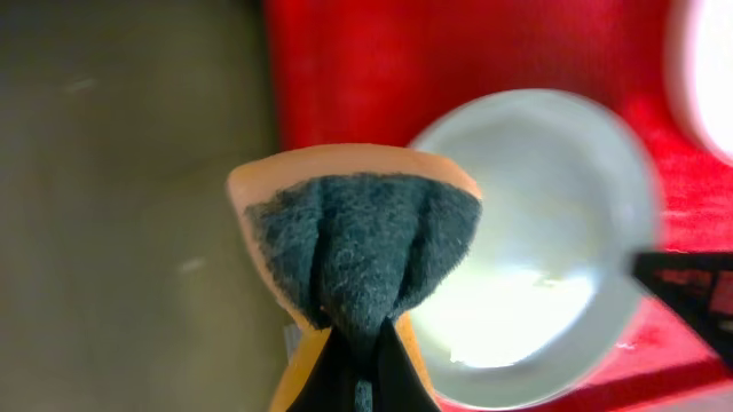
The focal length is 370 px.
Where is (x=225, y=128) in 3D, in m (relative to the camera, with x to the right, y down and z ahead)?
(-0.073, -0.040, 0.189)

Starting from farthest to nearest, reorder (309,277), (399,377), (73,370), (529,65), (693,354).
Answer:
1. (693,354)
2. (529,65)
3. (73,370)
4. (309,277)
5. (399,377)

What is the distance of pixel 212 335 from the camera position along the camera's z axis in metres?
0.201

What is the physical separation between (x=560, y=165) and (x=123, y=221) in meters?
0.255

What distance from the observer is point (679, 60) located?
0.253 meters

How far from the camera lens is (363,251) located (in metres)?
0.089

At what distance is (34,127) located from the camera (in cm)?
17.0

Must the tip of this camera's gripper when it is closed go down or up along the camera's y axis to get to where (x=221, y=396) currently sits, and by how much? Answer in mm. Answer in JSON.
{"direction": "down", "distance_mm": 72}

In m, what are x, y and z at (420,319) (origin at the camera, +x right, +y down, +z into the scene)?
(0.032, 0.070, 0.230)

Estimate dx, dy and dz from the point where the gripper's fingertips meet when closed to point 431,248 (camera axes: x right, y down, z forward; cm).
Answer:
(1.7, -2.3, 0.1)

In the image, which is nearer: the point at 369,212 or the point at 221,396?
the point at 369,212

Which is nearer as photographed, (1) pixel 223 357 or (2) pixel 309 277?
(2) pixel 309 277

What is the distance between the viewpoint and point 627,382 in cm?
28.2

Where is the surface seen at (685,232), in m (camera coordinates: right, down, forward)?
(0.237, 0.020, 0.275)

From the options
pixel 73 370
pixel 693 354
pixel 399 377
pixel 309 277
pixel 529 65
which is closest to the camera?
pixel 399 377

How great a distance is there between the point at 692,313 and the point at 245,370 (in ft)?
0.812

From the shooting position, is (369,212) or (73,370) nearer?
(369,212)

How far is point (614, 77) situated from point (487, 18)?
0.325 ft

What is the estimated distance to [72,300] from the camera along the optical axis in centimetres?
18.3

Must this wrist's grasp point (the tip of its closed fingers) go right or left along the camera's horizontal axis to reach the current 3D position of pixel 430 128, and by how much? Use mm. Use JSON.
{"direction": "right", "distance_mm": 37}

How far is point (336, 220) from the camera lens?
3.54 inches

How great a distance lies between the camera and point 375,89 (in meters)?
0.206

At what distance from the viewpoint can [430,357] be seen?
0.236 m

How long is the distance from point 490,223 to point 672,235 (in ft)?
0.508

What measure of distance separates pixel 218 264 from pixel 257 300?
0.094 ft

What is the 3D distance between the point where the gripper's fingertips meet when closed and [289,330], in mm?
128

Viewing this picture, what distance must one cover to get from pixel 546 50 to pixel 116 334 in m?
0.293
